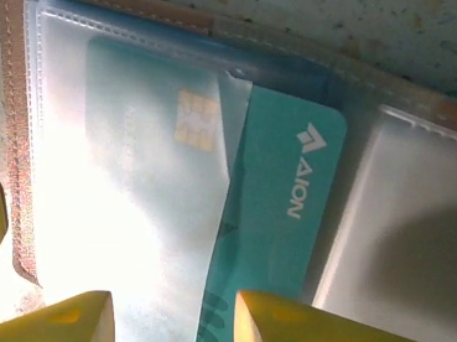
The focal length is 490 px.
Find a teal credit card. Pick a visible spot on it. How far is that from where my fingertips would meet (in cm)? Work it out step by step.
Where the fingertips would meet: pixel (173, 315), depth ≈ 9.3 cm
Teal credit card: pixel (292, 139), depth ≈ 8.1 cm
Forward = object depth - fingertip depth = 8.1 - 9.3 = -1.2 cm
Right of the fingertips ≈ 2.0 cm
Down from the fingertips ≈ -3.4 cm
Straight-line distance = √(forward² + right² + down²) = √((-1.2)² + 2.0² + (-3.4)²) = 4.1 cm
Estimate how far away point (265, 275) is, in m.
0.10
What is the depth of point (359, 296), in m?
0.09
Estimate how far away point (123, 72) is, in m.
0.10
